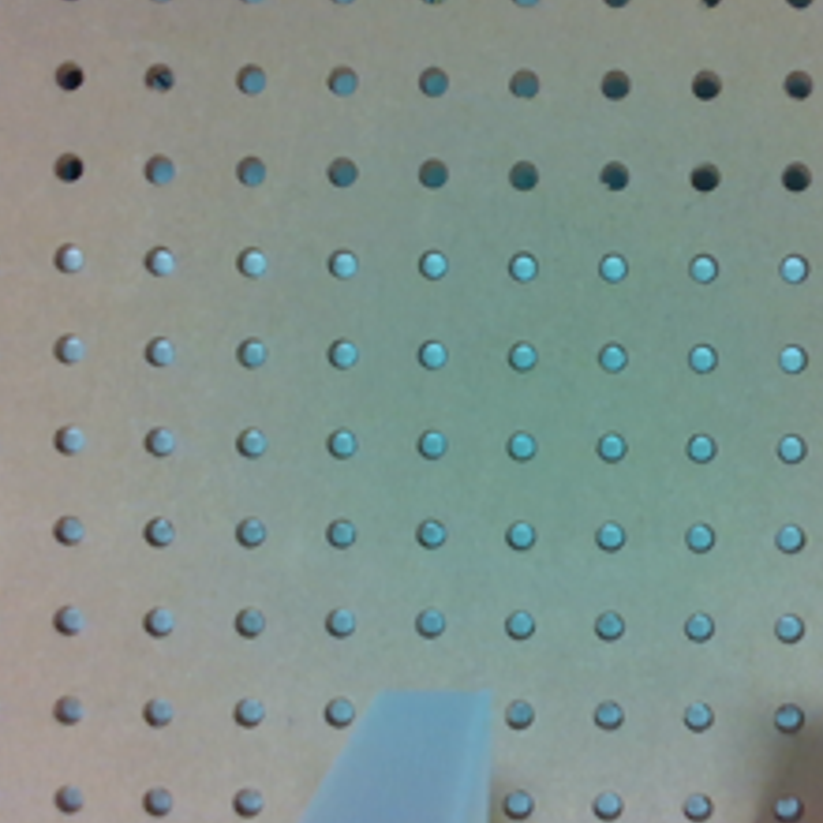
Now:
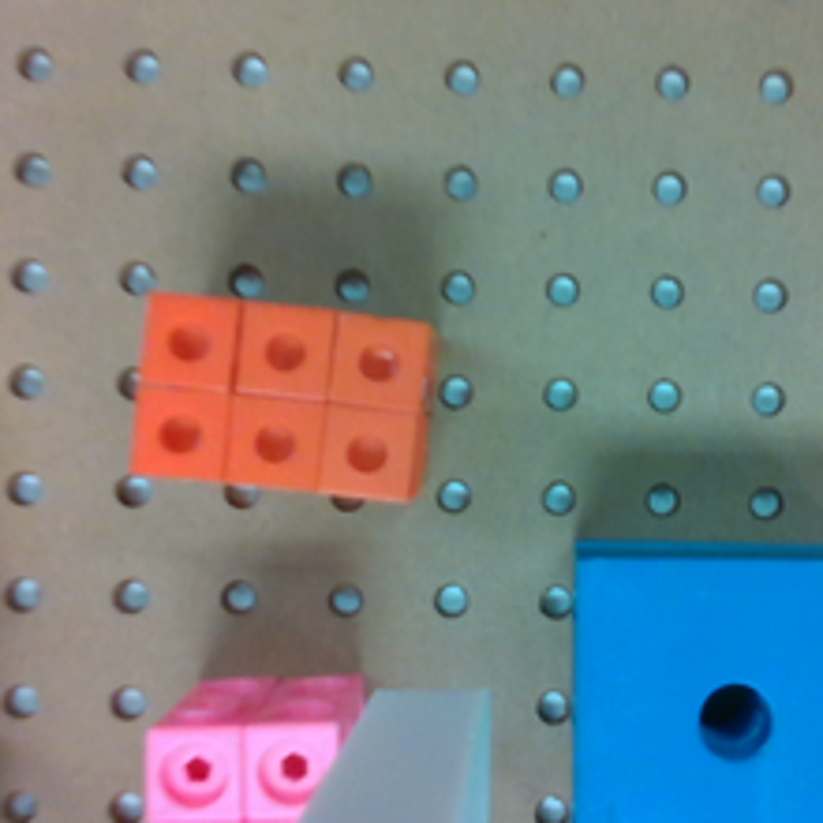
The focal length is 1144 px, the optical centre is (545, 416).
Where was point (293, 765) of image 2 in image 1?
out of view
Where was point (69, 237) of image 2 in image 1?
[641, 773]
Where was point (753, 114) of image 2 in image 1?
out of view
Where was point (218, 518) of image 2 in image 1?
out of view
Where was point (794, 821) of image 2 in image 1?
out of view
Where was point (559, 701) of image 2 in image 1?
out of view
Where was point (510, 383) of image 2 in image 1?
out of view
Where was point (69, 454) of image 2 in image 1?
out of view
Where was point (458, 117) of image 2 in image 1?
out of view
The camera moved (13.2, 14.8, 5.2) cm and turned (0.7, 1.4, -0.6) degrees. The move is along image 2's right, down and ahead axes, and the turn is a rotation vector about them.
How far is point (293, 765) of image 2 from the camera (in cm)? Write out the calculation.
Match in image 1: out of view, so can't triangulate
Depth ~ 24.2 cm
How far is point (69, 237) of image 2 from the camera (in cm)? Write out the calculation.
Match in image 1: (641, 773)
Lens distortion: small
With the camera's turn undone = (641, 773) rotated by (-0.7, -1.4, 0.6) degrees = (609, 789)
Disparity in y = 789 - 237 = 552 px
Pixels from centre = 789 - 416 = 373 px
Depth = (focal length * move down - pixels from centre * move ahead) / disparity = (1144 * 14.8 - 373 * 5.2) / 552 = (16931.2 - 1939.6) / 552 = 14991.6 / 552 = 27.2 cm
